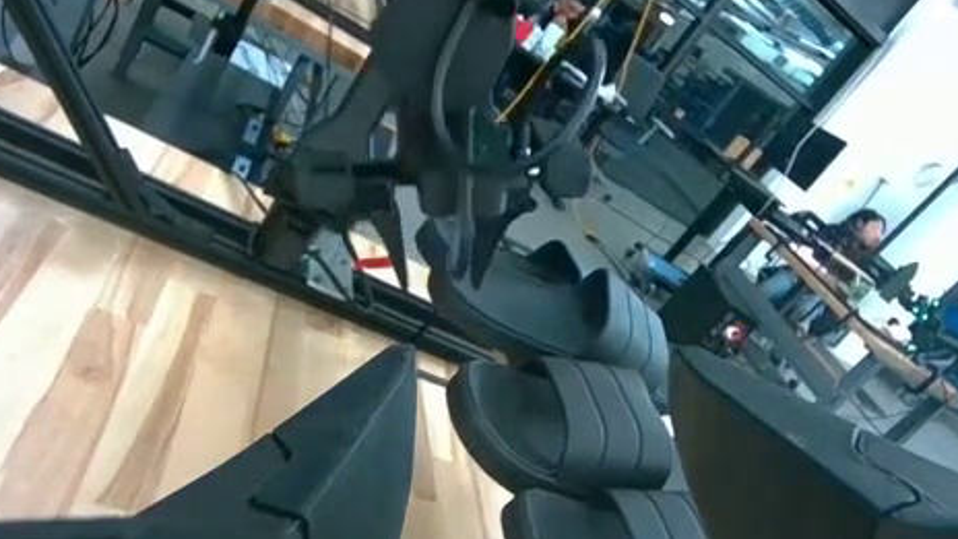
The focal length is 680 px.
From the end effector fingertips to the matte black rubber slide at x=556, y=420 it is 31.6 cm.
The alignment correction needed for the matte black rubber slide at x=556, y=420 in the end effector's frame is 2.5 cm to the right and 18.3 cm down.
